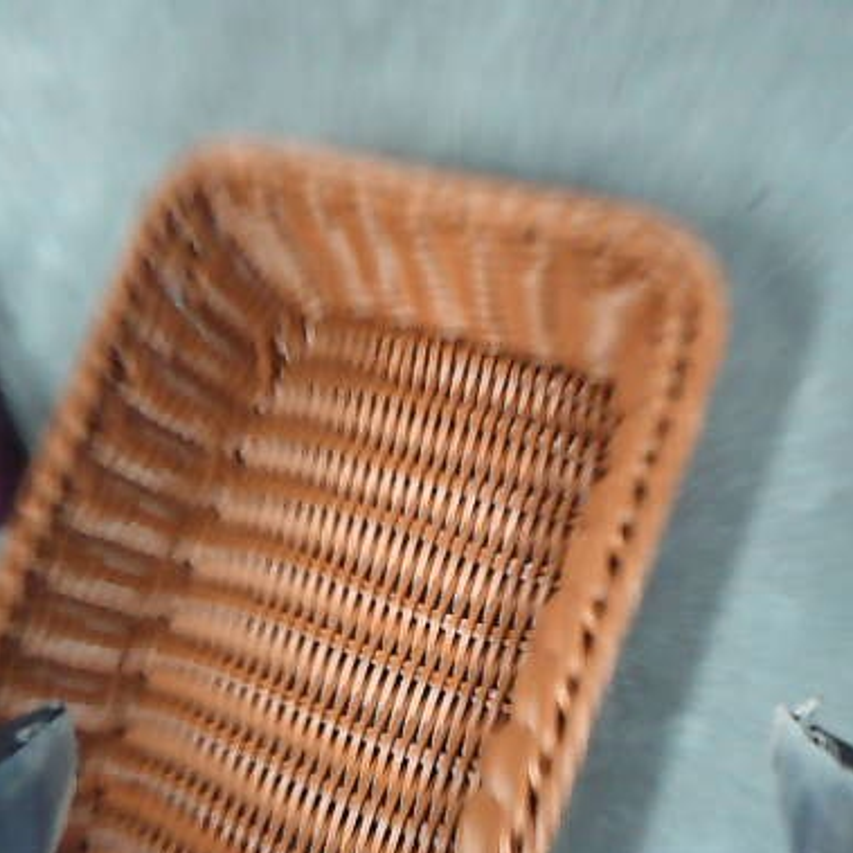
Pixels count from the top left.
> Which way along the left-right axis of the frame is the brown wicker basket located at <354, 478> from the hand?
left
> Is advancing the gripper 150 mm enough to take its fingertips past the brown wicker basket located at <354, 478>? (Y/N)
N
